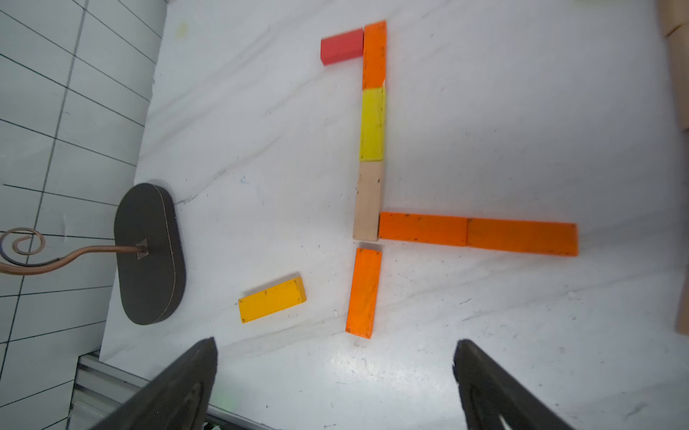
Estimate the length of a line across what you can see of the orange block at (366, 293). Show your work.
True size ≈ 2.9 cm
Edge pixels: (351, 291), (377, 295)
Size in the image = √((377 - 351)² + (295 - 291)²) = 26 px
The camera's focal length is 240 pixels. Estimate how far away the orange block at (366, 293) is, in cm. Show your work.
Depth = focal length · true size / size in the image = 240 · 2.9 / 26 = 26.8 cm
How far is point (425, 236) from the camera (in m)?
0.259
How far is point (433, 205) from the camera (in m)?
0.273
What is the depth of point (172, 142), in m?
0.430
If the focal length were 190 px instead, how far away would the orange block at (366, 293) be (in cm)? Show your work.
Depth = focal length · true size / size in the image = 190 · 2.9 / 26 = 21.2 cm
